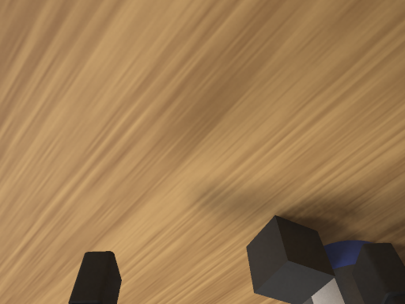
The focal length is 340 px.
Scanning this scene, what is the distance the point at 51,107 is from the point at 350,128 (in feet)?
0.40

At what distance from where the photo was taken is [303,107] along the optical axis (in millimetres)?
135

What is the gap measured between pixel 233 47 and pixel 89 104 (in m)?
0.06

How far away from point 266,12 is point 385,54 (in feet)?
0.16

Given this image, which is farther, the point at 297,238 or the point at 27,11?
the point at 297,238

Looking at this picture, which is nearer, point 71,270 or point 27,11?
point 27,11

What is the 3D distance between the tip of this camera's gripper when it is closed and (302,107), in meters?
0.07

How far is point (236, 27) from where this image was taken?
4.59 inches

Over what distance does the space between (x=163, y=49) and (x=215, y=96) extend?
2.6 centimetres

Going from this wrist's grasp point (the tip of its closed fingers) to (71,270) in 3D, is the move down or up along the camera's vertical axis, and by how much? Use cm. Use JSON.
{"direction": "down", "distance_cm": 2.7}

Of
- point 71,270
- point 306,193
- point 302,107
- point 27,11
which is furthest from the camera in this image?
point 71,270

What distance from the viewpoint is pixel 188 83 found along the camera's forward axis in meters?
0.13

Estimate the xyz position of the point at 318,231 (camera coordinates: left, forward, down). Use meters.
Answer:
(-0.062, 0.179, 0.042)

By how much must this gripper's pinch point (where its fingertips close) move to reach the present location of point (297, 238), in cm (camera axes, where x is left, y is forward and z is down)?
(-3.4, 4.2, 0.2)

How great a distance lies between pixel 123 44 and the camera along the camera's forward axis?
4.66 inches

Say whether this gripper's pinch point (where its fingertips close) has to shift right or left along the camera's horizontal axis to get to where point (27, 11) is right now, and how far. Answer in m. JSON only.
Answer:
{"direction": "left", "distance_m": 0.070}

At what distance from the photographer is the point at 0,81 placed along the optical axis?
0.410ft

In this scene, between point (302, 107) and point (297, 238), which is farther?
point (297, 238)

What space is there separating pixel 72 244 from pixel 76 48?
0.11m

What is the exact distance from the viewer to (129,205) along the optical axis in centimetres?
16.3

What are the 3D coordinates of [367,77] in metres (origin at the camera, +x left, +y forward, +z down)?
(-0.063, 0.129, -0.028)

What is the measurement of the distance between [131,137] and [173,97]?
0.03 m

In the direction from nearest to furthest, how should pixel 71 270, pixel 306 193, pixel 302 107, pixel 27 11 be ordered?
pixel 27 11
pixel 302 107
pixel 306 193
pixel 71 270

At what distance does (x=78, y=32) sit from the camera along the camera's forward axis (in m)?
0.12

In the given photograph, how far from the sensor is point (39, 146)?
0.14 m

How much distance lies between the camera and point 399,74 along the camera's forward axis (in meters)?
0.13

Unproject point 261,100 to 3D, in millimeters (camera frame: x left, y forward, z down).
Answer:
(-23, 133, -20)
